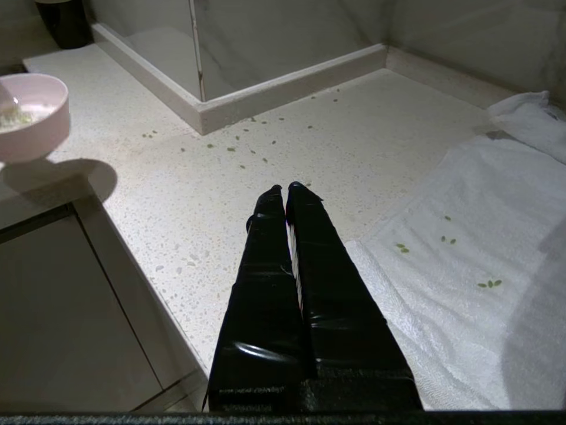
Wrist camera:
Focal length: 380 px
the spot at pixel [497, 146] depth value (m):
0.538
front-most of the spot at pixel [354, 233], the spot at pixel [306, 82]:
spot at pixel [354, 233]
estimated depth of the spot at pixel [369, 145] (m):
0.561
